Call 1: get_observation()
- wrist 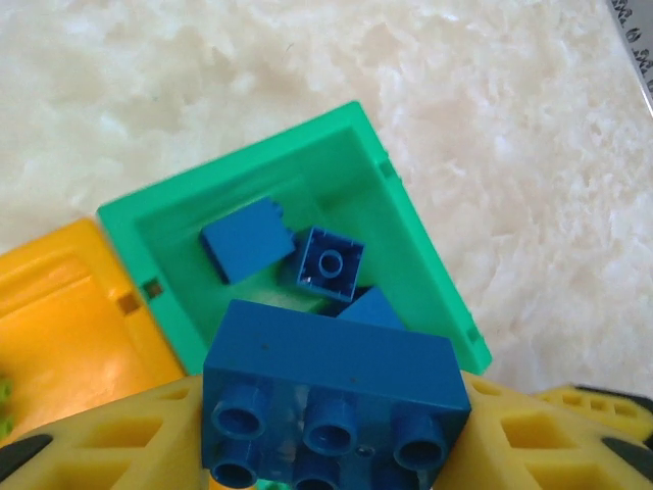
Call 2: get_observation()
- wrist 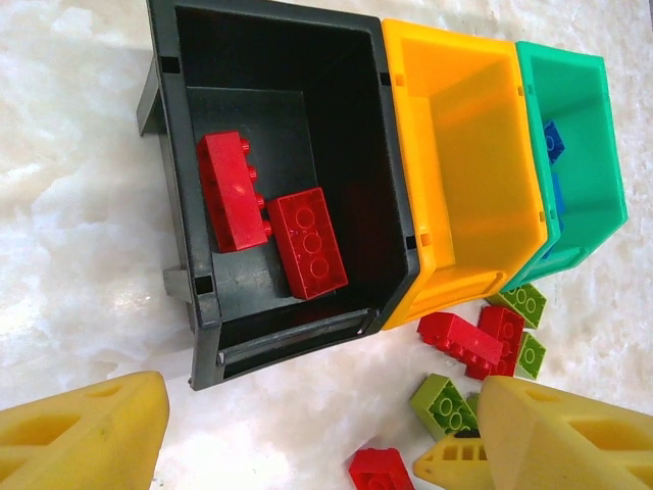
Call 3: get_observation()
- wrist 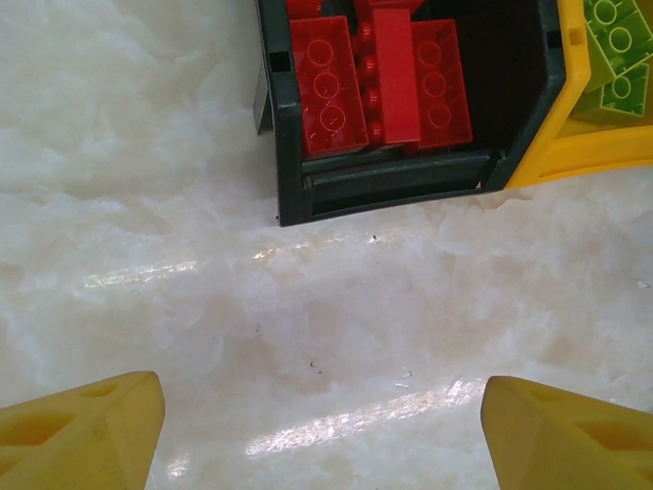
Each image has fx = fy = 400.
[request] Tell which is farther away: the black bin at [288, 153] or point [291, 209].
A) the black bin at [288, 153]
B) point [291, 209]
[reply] B) point [291, 209]
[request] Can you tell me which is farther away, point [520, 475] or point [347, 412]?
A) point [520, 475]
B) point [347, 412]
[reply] B) point [347, 412]
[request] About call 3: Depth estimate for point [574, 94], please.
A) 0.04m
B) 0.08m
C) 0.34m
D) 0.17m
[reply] D) 0.17m
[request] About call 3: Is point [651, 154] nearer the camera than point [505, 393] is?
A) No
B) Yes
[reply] A) No
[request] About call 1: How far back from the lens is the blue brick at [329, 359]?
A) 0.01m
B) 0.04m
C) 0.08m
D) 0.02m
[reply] C) 0.08m
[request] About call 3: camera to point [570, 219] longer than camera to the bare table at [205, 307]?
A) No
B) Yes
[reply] B) Yes
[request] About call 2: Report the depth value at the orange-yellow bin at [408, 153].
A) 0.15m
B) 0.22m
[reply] B) 0.22m
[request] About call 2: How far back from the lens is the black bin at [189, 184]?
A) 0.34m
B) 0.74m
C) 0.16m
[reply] C) 0.16m
